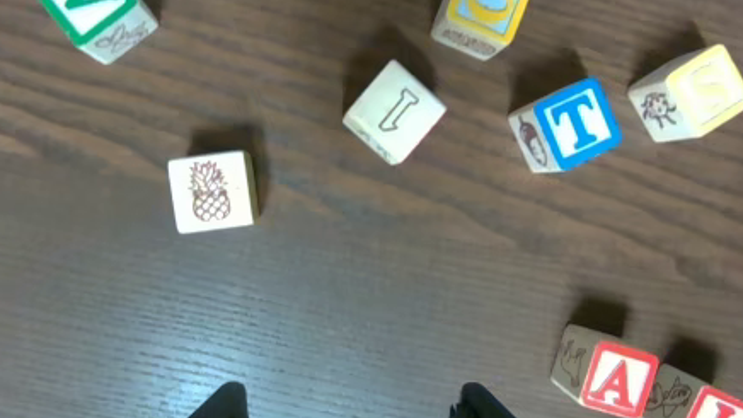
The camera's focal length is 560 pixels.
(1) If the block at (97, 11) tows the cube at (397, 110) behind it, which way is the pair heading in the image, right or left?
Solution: left
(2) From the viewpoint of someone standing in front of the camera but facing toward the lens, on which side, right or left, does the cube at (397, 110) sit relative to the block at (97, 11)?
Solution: left
